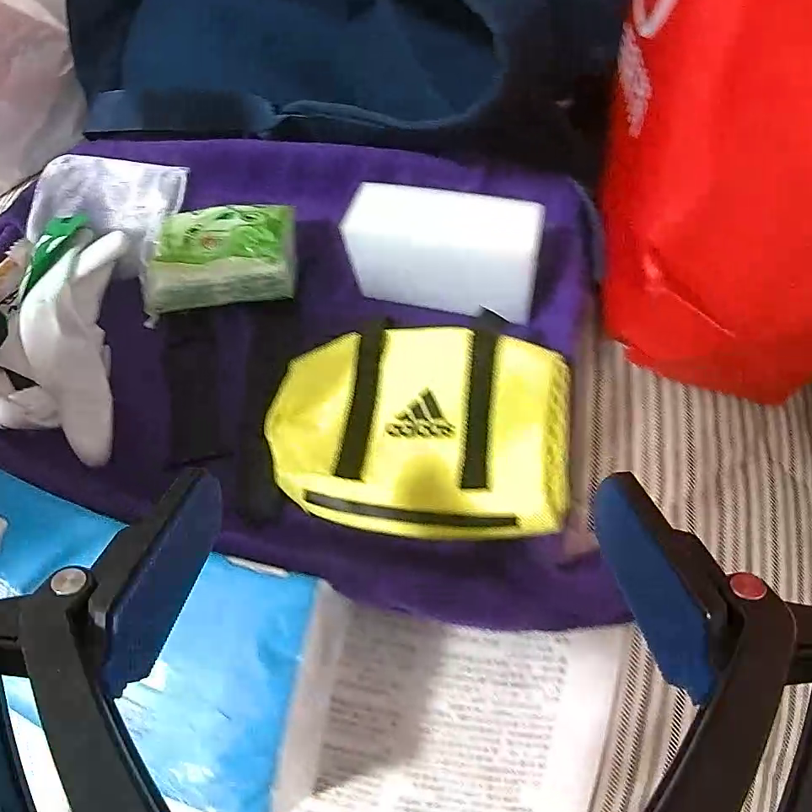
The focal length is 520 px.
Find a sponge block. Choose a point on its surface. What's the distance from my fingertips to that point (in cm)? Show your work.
Where the fingertips would meet: pixel (411, 479), depth: about 12.9 cm
Sponge block: pixel (419, 247), depth: about 20.9 cm
Ahead = object depth - fingertip depth = 20.9 - 12.9 = 8.0 cm
Right of the fingertips: about 0.4 cm
Down from the fingertips: about -7.3 cm
Straight-line distance = sqrt(ahead^2 + right^2 + down^2) = sqrt(8.0^2 + 0.4^2 + (-7.3)^2) = 10.8 cm
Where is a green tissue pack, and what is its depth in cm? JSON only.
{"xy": [222, 255], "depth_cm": 23.0}
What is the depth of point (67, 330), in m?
0.211
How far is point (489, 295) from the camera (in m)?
0.221
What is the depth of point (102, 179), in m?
0.280
